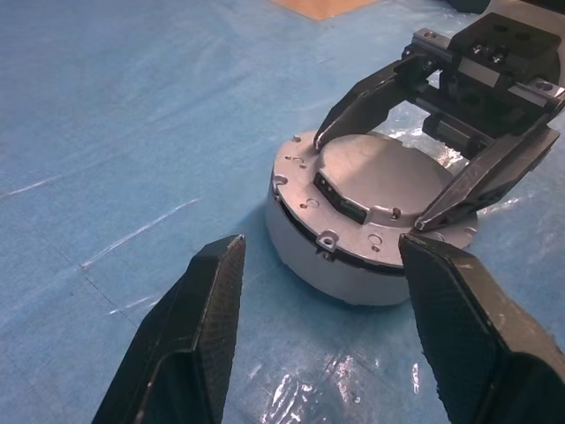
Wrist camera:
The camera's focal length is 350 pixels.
distance from camera to point (354, 34)? Answer in centimeters. Answer in JSON.
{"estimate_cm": 39.0}

So how much further back is point (229, 58) than the motor housing at (354, 266), then? Answer in centimeters. Answer in JSON.
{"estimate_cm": 16.4}

Point (527, 280) from the motor housing at (354, 266), distance? Answer in centimeters. Answer in JSON.
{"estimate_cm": 12.1}

Which sits further from the lens, point (487, 117) or point (527, 280)? Answer in JSON.
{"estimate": "point (527, 280)"}

Which object has the greater depth, point (385, 202) or point (142, 199)? Answer in JSON.
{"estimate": "point (142, 199)"}

Work out how far point (533, 103) is from the camera's viewpoint. Answer in centimeters. Answer in JSON.
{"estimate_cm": 14.1}

Straight-line distance, point (533, 103) to point (487, 117)? Answer in centimeters. Answer in JSON.
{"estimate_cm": 2.2}

